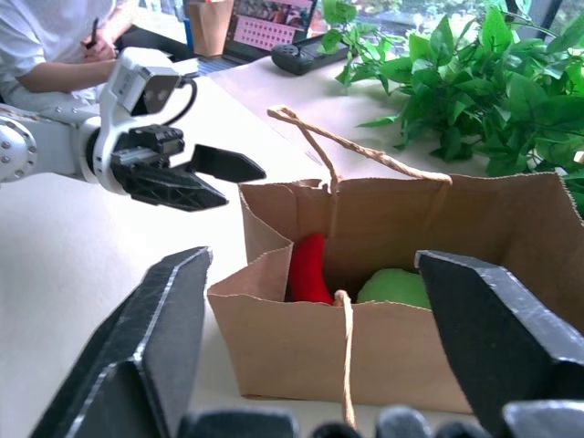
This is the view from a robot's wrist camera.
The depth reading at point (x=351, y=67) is 71.4 cm.
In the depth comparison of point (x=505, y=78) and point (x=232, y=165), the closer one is point (x=232, y=165).
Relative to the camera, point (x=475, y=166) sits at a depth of 52.5 cm.
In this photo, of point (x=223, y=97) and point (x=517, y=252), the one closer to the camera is point (x=517, y=252).
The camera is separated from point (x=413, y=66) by 56.4 cm.
